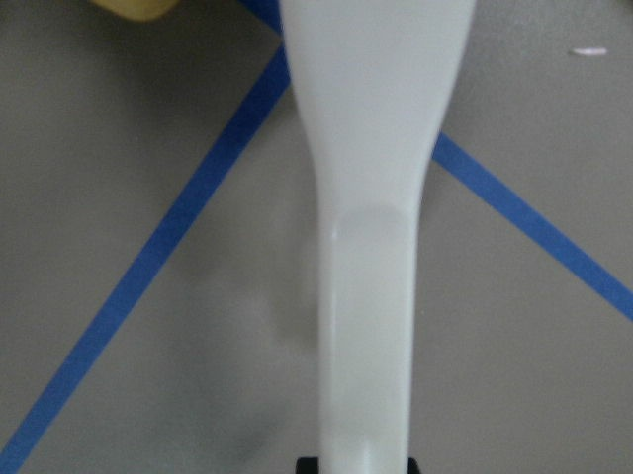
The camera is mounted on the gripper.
sensor-to-spot at (423, 130) distance: 0.103 m
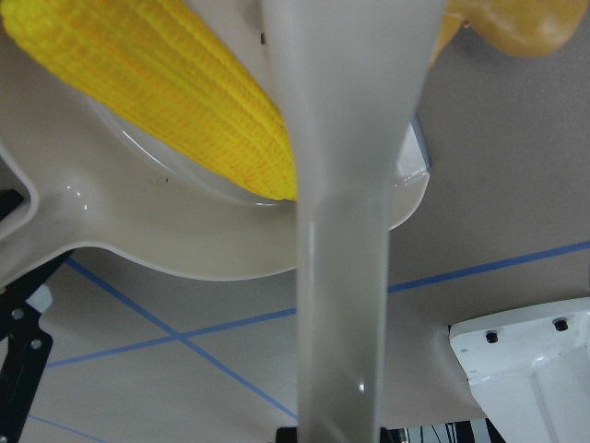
sensor-to-spot at (129, 275) distance: 0.372 m
